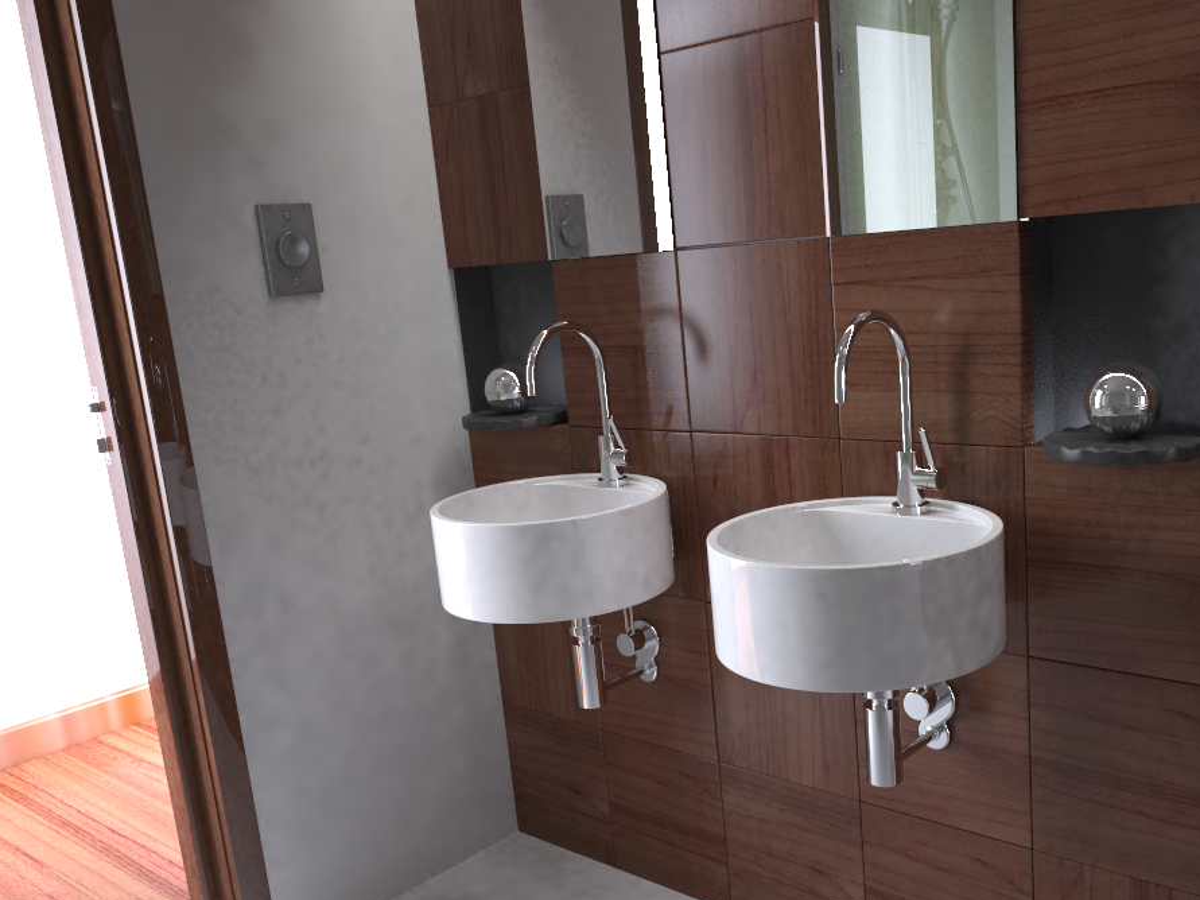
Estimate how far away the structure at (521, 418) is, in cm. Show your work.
Edges: (462, 423), (567, 412)
Real size ≈ 21.5 cm
Apparent size = √((567 - 462)² + (423 - 412)²) = 106 px
Focal length ≈ 1190 px
Distance = focal length · real size / apparent size = 1190 · 21.5 / 106 = 241.4 cm
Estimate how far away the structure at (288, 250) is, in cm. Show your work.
Edges: (282, 203), (296, 294)
Real size ≈ 16.9 cm
Apparent size = √((296 - 282)² + (294 - 203)²) = 92 px
Distance = focal length · real size / apparent size = 1190 · 16.9 / 92 = 218.6 cm
